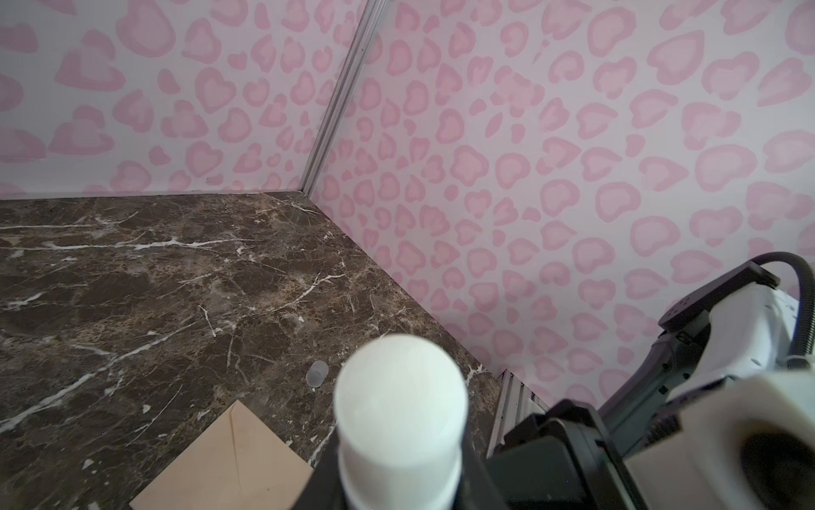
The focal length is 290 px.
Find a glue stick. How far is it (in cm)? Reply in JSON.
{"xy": [400, 398], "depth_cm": 5.7}
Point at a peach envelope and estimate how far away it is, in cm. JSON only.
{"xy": [230, 464], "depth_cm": 29.5}
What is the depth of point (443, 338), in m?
0.653
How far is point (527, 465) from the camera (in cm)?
10.6
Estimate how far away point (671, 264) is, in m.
0.525
